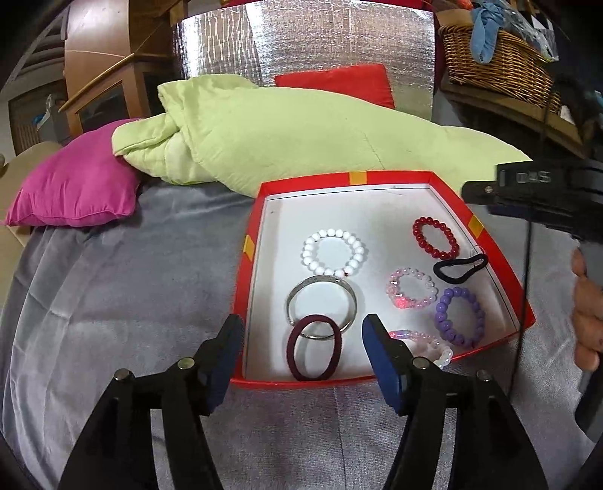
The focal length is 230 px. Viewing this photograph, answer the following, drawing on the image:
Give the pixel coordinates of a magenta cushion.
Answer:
(75, 185)

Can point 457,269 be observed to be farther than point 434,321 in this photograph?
Yes

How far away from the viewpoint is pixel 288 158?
0.298 m

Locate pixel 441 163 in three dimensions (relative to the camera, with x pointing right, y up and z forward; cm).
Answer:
(22.0, 15.0, 29.3)

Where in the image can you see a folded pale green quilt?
(302, 132)

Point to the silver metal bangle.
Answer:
[321, 307]

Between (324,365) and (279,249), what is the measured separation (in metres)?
0.139

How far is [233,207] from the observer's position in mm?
355

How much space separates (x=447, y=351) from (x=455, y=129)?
49.4 centimetres

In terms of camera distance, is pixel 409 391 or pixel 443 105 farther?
pixel 443 105

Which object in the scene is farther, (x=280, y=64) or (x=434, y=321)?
(x=280, y=64)

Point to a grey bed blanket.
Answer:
(132, 302)

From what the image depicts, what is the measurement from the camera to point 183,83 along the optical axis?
11.43 inches

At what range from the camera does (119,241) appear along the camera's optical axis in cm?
33.4

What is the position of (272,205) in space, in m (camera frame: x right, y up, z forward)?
(-0.041, 0.076, 0.321)

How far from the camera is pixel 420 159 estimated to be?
0.975 ft

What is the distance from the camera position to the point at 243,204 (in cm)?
35.8

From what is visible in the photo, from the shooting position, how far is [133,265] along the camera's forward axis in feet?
0.896

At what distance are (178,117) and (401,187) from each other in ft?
1.199

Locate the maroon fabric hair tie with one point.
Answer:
(314,348)

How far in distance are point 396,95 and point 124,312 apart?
3.289 ft

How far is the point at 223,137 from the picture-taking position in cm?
27.2
